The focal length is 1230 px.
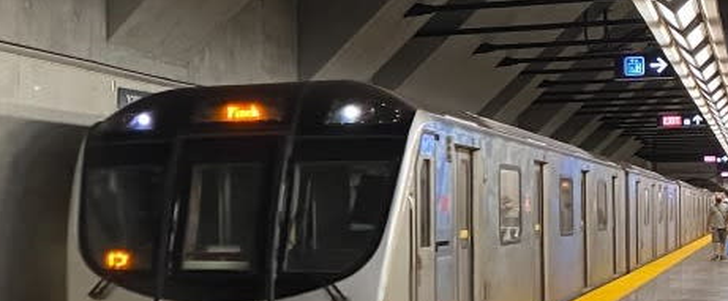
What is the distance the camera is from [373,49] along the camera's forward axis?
16.1 meters

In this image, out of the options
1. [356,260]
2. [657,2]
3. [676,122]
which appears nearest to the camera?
[356,260]

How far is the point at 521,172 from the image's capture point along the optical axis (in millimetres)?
12227

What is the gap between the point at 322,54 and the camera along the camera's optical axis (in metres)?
15.1

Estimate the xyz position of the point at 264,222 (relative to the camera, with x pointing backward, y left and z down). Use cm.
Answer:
(-762, 62, 45)

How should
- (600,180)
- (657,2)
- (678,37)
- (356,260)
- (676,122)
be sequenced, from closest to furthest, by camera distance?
(356,260) → (657,2) → (678,37) → (600,180) → (676,122)

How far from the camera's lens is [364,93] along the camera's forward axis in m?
8.03

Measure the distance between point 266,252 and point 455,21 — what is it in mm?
11630

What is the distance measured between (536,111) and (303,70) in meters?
18.1

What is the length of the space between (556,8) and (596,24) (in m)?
1.30

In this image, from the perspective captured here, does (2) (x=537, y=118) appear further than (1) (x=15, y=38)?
Yes

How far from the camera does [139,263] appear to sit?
7768mm

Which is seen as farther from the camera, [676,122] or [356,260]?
[676,122]

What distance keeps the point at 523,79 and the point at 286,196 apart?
1971cm

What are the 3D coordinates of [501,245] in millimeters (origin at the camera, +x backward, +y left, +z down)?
(-11182, -1229, 857)

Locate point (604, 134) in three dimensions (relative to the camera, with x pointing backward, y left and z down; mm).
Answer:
(-48386, -9174, -576)

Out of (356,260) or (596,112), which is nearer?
(356,260)

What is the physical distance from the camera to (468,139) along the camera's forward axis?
9.69 m

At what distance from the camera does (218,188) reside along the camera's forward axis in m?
7.82

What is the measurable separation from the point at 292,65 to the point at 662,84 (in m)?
16.6

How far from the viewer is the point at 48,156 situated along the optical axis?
9.19m

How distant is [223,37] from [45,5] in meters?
3.72

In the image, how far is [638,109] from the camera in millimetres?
36934
